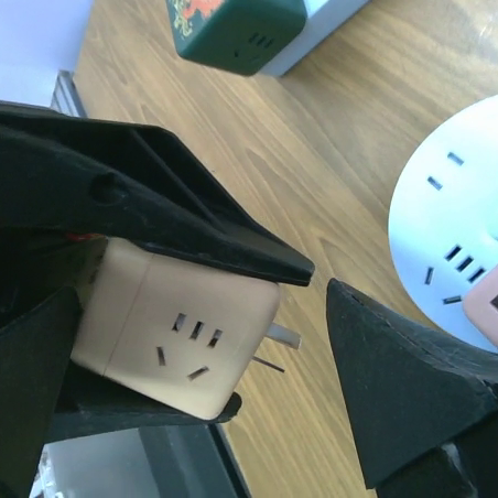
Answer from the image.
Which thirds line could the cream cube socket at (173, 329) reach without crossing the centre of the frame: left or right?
left
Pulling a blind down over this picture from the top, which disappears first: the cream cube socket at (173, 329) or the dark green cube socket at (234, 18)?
the dark green cube socket
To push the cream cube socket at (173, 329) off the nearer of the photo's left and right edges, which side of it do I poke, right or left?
right
